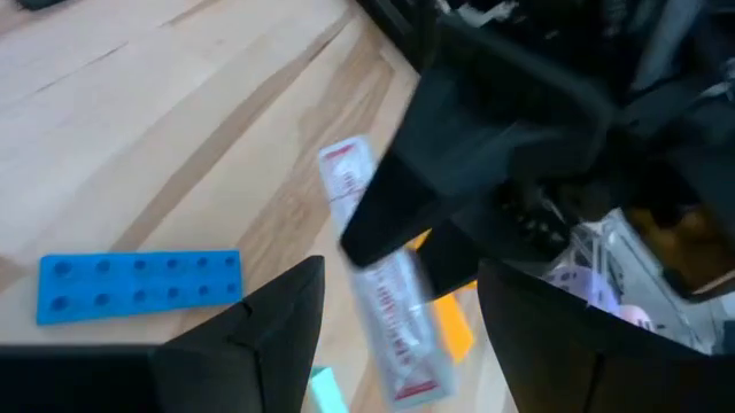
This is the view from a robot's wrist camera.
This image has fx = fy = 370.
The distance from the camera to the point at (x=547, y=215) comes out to 7.1in.
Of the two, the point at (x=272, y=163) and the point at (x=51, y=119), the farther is the point at (x=272, y=163).
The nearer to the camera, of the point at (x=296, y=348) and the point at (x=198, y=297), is the point at (x=296, y=348).
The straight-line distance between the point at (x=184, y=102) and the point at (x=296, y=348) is 8.9in.
